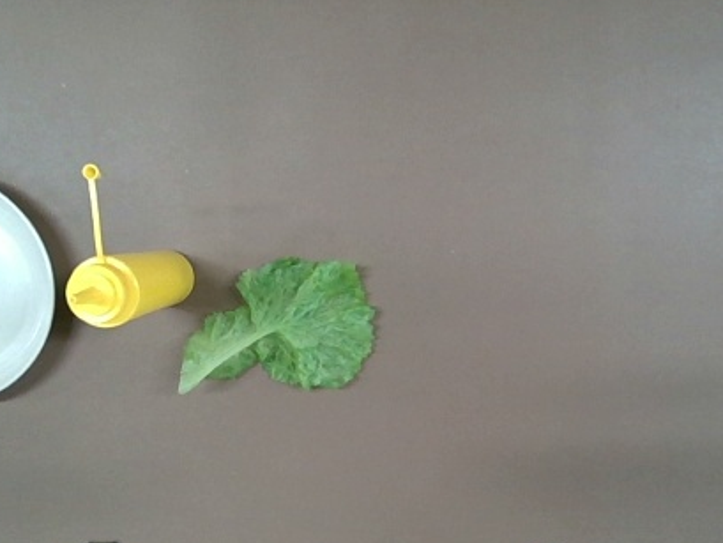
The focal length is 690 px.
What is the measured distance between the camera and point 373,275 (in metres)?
0.584

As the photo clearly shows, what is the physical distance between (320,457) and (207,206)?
0.780ft

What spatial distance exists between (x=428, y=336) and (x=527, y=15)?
27.8 cm

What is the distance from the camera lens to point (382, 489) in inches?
23.35

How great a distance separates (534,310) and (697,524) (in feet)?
0.797

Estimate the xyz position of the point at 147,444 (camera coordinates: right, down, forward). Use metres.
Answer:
(-0.189, 0.153, 0.598)

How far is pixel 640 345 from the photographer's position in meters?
0.580

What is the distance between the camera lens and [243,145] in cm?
58.2

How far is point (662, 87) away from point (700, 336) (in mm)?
213

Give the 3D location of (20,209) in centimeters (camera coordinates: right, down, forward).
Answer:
(-29.3, -5.3, 59.4)

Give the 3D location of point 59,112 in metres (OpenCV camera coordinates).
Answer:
(-0.254, -0.133, 0.585)

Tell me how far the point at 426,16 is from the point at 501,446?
368 millimetres

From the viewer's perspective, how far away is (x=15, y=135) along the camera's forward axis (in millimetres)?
587

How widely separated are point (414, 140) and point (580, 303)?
0.197 meters

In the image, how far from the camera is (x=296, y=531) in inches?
23.54

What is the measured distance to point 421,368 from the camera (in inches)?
23.10

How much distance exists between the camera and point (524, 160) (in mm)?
575

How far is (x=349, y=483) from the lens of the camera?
59.4 centimetres
